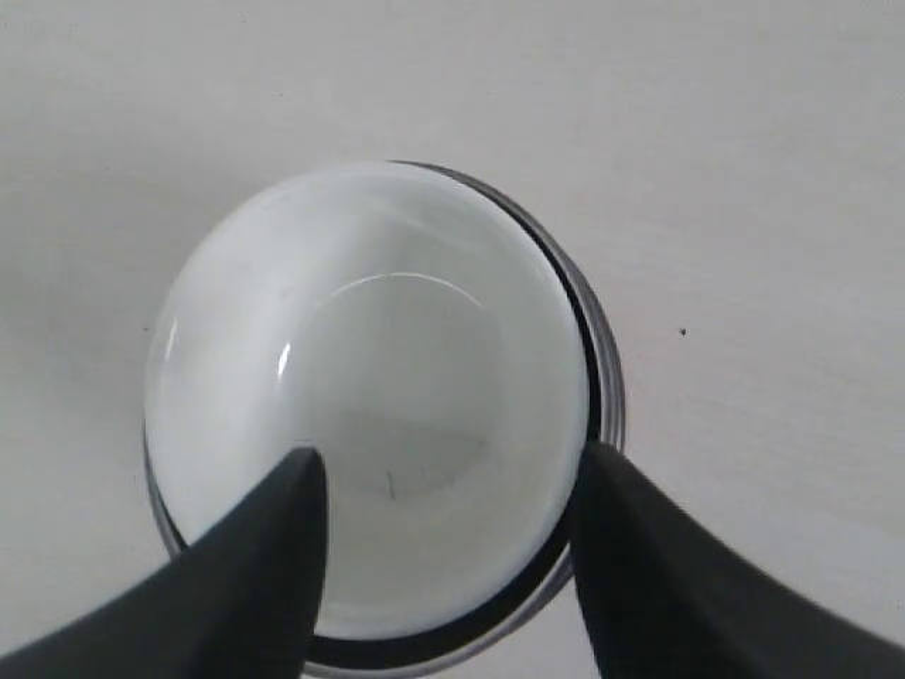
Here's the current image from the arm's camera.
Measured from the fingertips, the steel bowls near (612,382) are 14.4 centimeters away.
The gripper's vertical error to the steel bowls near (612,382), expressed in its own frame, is 4.0 centimeters down.
